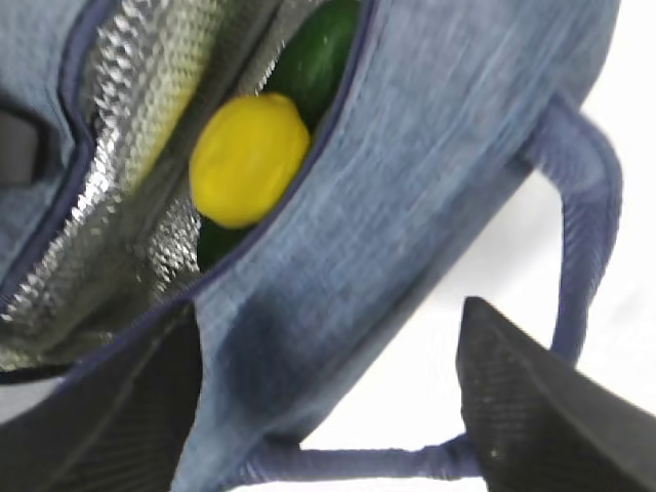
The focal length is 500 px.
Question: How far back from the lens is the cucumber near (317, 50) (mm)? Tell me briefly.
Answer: The depth of the cucumber near (317, 50) is 232 millimeters.

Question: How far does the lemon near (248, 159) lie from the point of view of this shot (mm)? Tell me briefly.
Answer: The lemon near (248, 159) is at a depth of 210 millimeters.

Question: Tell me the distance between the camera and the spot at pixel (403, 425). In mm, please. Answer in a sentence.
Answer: From the lens, the spot at pixel (403, 425) is about 279 millimeters away.

